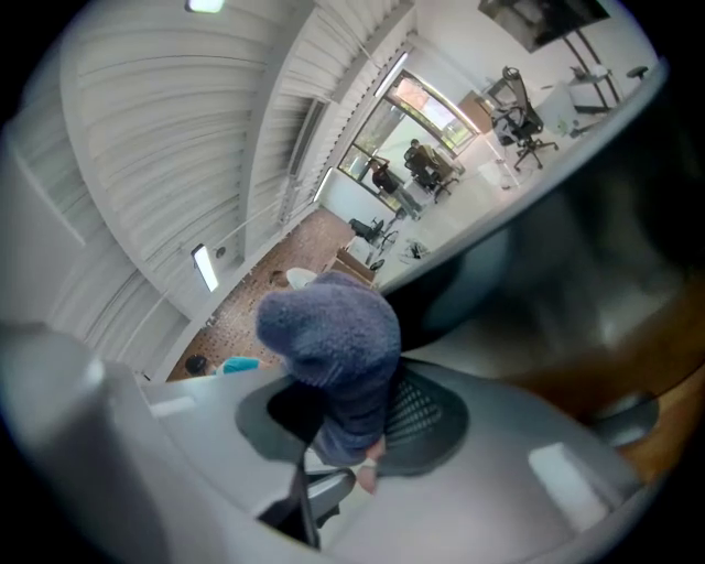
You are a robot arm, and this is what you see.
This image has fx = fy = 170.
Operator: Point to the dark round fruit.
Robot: I can't spot any dark round fruit.
Operator: Point to the cloth.
Robot: (331,337)
